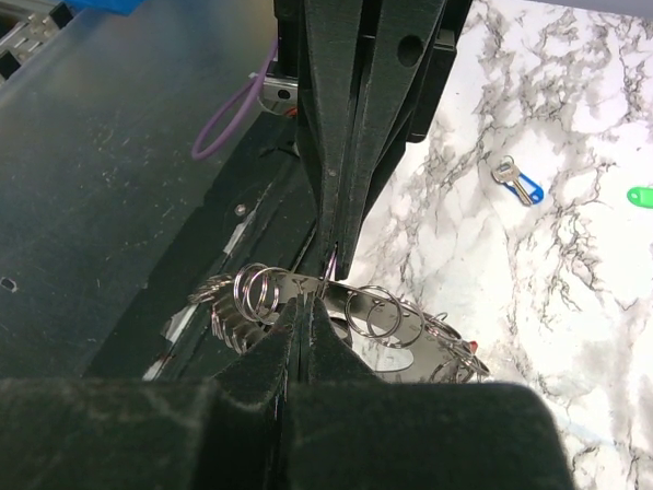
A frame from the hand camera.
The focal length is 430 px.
Is the spot at pixel (x=376, y=214) more distant from the camera than 30 cm? True or false? true
What's the camera depth reading for the spot at pixel (x=197, y=198)? 45.5 cm
which is nearer, the spot at pixel (x=549, y=400) or the spot at pixel (x=256, y=382) the spot at pixel (x=256, y=382)
Is the spot at pixel (x=594, y=448) farther from the camera than the spot at pixel (x=159, y=48), or is it the other way around? the spot at pixel (x=159, y=48)
I need the actual distance from the spot at pixel (x=594, y=448) to the spot at pixel (x=197, y=198), not the on-screen one. 41.3 cm
Find the distance between the spot at pixel (x=376, y=214) and the spot at pixel (x=95, y=441). 40.2 cm
Based on this photo, what's the distance between the spot at pixel (x=159, y=48) and the spot at pixel (x=256, y=382)? 63.1 cm
